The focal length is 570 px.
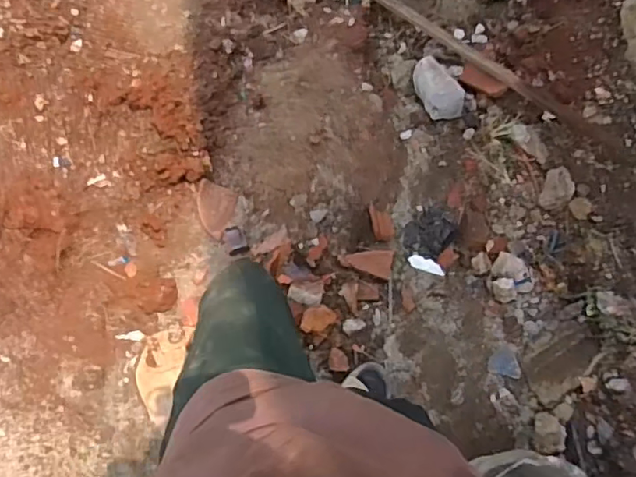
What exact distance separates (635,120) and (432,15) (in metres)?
0.575

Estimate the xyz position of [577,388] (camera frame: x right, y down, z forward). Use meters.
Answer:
(0.564, 0.326, 1.251)

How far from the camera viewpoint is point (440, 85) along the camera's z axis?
1368 millimetres

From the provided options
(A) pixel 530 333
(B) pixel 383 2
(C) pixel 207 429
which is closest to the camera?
(C) pixel 207 429

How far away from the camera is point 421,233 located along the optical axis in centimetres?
134.7

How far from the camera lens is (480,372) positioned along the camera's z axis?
4.293ft

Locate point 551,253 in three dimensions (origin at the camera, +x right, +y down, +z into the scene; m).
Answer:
(0.532, 0.035, 1.317)

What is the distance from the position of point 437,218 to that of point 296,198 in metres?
0.336

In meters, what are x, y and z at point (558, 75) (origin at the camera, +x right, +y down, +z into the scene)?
(0.589, -0.398, 1.419)

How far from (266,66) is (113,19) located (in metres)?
0.404

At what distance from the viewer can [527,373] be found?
4.241ft

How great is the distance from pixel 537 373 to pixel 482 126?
59.2 cm

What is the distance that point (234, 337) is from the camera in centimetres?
62.5

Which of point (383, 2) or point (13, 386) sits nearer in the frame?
point (13, 386)

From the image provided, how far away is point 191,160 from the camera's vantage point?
127.2 cm

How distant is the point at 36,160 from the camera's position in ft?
3.954

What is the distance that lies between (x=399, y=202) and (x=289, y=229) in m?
0.279

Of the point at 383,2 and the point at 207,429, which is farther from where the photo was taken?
the point at 383,2

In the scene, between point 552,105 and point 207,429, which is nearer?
point 207,429

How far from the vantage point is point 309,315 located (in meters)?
1.221

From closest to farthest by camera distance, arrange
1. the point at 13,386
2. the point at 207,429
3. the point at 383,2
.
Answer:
1. the point at 207,429
2. the point at 13,386
3. the point at 383,2

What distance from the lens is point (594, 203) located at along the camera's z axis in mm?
1326

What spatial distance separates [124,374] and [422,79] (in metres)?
0.974
